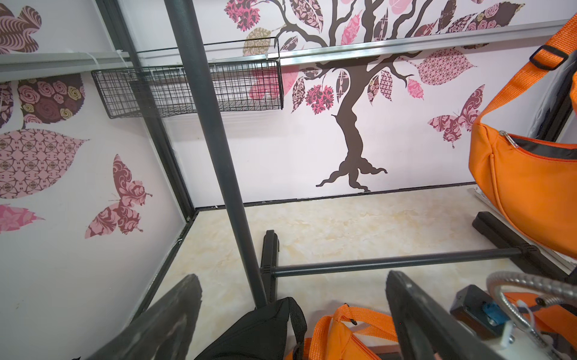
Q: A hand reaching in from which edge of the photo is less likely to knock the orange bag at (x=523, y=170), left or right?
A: left
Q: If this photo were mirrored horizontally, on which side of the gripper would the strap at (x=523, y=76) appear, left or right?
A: left
